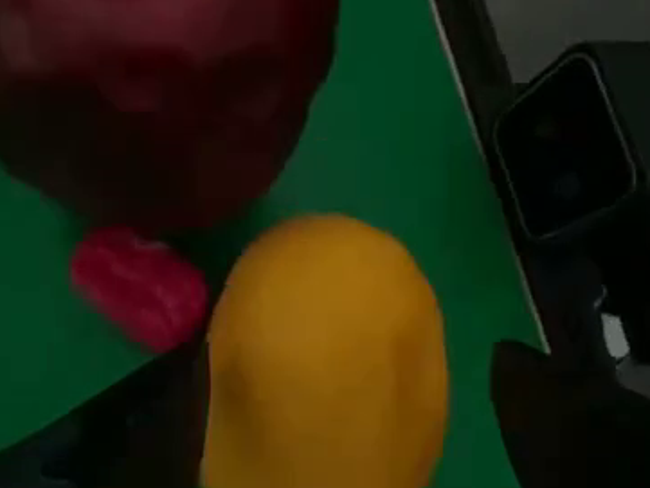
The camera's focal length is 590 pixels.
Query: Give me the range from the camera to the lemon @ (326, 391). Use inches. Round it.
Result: 4 in
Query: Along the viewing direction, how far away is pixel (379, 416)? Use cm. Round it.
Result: 11 cm
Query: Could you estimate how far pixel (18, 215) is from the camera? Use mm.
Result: 156 mm
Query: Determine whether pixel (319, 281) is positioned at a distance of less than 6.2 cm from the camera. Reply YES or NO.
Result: NO
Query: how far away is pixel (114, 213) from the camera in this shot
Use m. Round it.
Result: 0.12 m
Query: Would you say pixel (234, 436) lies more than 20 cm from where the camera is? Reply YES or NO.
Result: NO
